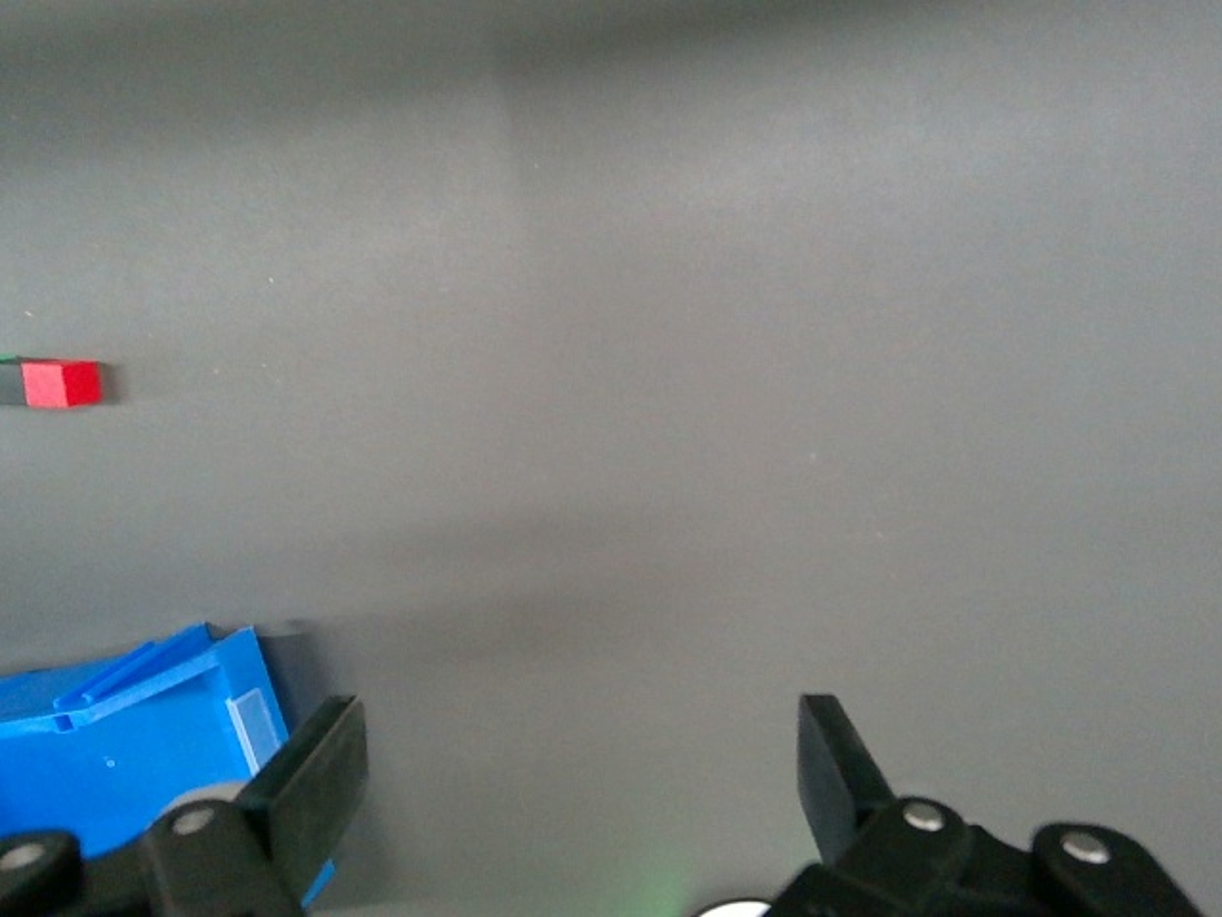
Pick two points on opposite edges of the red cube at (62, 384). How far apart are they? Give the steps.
True span ≈ 3.9 cm
Edge pixels: (62, 360), (62, 407)
Apparent span = 407 − 360 = 47 px
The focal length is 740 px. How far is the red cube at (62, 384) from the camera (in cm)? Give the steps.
Depth = focal length × true span ÷ apparent span = 740 × 3.9 ÷ 47 = 61.4 cm
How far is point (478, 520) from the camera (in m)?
0.63
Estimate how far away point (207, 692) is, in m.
0.68
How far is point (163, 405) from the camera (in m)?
0.63
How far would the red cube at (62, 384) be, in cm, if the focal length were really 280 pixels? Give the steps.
Depth = focal length × true span ÷ apparent span = 280 × 3.9 ÷ 47 = 23.2 cm
